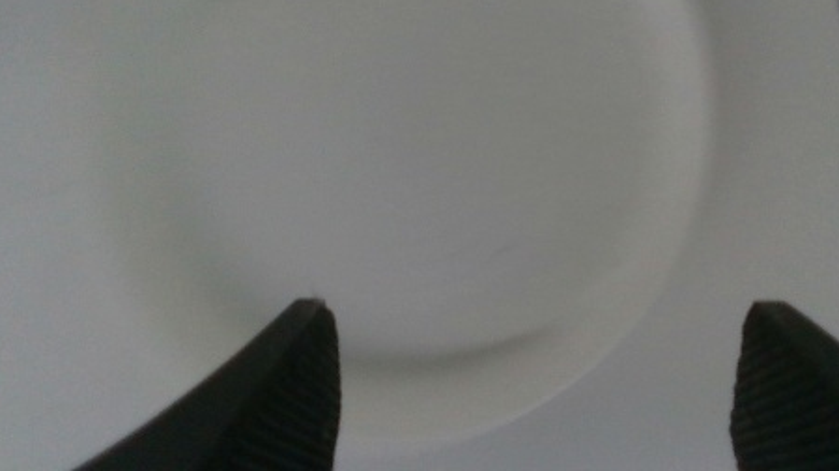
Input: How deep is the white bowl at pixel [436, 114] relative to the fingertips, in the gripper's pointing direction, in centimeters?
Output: Only counting the approach direction, the white bowl at pixel [436, 114] is forward of the fingertip plane by 15.8cm.
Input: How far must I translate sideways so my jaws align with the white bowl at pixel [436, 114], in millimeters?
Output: The horizontal offset in the image from the tool tip to the white bowl at pixel [436, 114] is 25mm left.
